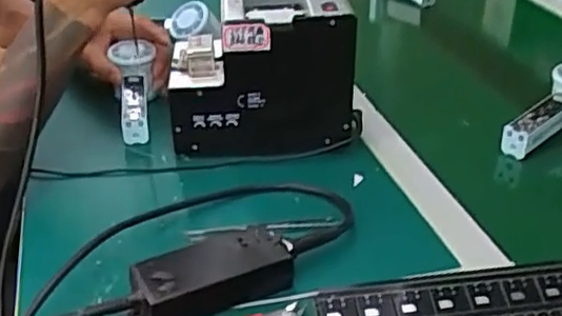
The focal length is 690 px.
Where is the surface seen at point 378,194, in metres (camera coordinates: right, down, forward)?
(0.093, 0.035, 0.665)

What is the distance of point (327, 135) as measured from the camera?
27.67 inches

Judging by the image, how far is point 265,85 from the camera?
2.205 ft

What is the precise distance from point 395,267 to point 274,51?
231 millimetres

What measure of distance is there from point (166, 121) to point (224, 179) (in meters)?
0.134

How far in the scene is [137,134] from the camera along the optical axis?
2.399ft

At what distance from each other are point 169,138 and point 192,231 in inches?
7.02

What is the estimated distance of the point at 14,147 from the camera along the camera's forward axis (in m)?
0.591

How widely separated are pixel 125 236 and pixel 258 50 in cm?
21.7

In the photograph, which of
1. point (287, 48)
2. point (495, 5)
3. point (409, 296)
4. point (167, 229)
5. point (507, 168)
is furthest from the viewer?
point (495, 5)

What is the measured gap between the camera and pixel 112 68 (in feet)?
2.570

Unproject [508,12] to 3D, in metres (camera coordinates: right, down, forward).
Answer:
(0.478, -0.306, 1.481)

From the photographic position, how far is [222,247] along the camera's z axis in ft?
1.748

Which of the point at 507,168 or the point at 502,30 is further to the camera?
the point at 502,30

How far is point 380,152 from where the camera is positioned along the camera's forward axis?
734 mm

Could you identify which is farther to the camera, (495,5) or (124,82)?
(495,5)

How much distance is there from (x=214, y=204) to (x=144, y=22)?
27.6 centimetres

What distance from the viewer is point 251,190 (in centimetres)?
65.2

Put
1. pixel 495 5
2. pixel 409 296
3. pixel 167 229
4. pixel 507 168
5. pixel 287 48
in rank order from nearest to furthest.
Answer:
1. pixel 409 296
2. pixel 167 229
3. pixel 287 48
4. pixel 507 168
5. pixel 495 5

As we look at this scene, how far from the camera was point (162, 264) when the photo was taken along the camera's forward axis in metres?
0.505

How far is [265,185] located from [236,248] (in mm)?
134

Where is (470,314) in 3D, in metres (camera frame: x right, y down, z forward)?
(0.121, 0.100, 0.444)

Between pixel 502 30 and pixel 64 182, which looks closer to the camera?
pixel 64 182
